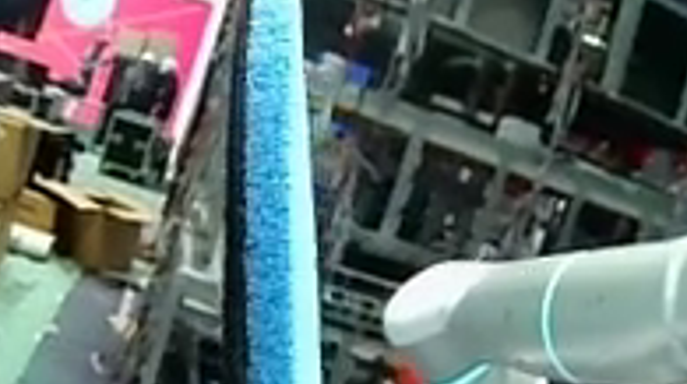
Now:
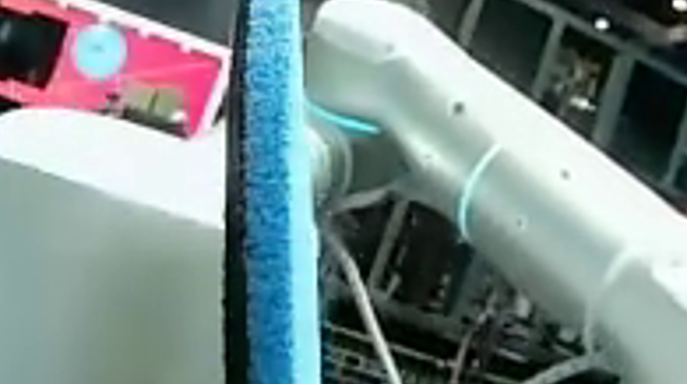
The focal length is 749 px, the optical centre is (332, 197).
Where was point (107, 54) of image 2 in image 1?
[96, 2]
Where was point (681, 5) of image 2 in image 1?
out of view
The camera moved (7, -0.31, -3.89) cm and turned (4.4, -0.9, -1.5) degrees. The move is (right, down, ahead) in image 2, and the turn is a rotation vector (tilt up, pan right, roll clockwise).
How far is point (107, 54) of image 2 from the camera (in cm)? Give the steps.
Match in image 1: (96, 2)
Lens distortion: too large to triangulate
Estimated depth: about 648.8 cm
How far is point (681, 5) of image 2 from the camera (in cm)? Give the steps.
Match in image 1: out of view, so can't triangulate
Estimated depth: about 709.5 cm
